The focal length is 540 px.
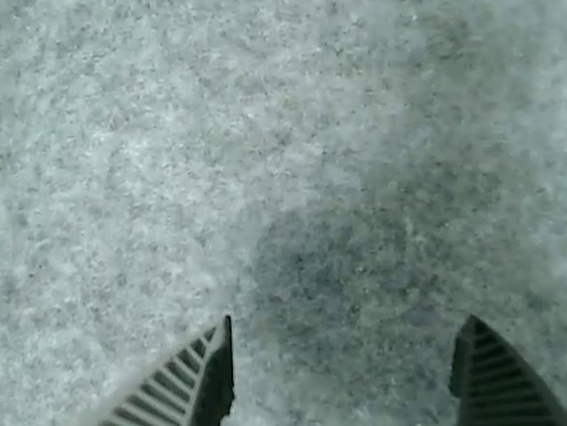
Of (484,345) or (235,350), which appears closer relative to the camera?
(484,345)

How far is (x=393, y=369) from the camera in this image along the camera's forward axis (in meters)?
0.142

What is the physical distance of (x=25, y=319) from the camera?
0.516 feet

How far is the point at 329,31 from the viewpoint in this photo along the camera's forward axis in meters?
0.161

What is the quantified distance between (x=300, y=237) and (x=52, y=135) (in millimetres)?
80

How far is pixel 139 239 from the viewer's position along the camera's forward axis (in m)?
0.157

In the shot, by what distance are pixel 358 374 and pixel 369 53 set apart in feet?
0.297

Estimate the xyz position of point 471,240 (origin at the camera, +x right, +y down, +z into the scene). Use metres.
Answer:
(0.051, 0.008, 0.147)

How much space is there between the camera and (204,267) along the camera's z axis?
154 millimetres

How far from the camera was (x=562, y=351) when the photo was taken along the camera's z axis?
0.460 ft

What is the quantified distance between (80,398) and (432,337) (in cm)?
9.9

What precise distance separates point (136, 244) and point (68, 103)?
0.048 metres

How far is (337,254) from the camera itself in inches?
5.92

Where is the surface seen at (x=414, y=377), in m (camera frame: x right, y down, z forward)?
(0.035, 0.043, 0.141)

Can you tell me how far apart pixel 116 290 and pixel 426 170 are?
0.094 m

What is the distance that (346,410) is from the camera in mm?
142

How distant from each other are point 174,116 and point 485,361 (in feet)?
0.353

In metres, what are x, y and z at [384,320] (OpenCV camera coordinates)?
(0.027, 0.029, 0.145)

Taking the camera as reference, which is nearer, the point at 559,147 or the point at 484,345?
the point at 484,345

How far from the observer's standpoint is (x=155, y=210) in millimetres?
158
